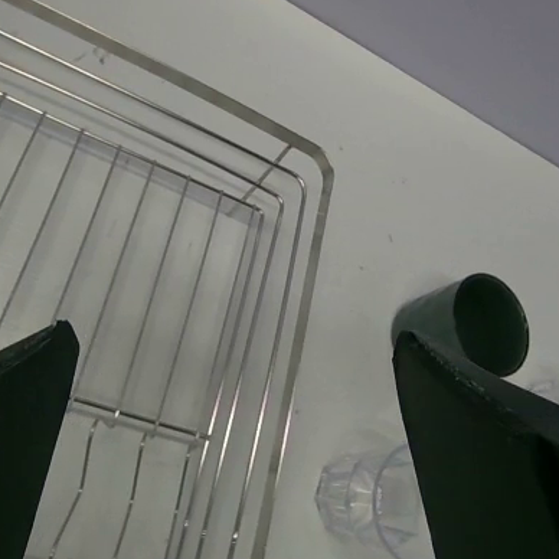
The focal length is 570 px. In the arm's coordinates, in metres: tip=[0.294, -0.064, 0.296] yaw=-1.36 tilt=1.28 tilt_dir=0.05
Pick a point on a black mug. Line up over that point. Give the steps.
Black mug: pixel (474, 316)
Spot straight below the gripper: (54, 424)
Gap right in the picture ≈ 0.361 m
Gap up in the picture ≈ 0.114 m
Picture right, in the arm's axes = (cos(yaw), sin(yaw)) = (cos(-1.36), sin(-1.36)) = (0.209, -0.978)
Picture up, in the arm's axes = (-sin(yaw), cos(yaw)) = (0.978, 0.209)
Move = gap right × picture right + gap up × picture up = 0.361 × (0.209, -0.978) + 0.114 × (0.978, 0.209) = (0.187, -0.329) m
New position = tip + move = (0.294, -0.064) + (0.187, -0.329) = (0.481, -0.393) m
Distance to move = √(0.187² + (-0.329)²) = 0.378 m
Lined up before moving (within 0.02 m)? 0.378 ≥ 0.02, so no
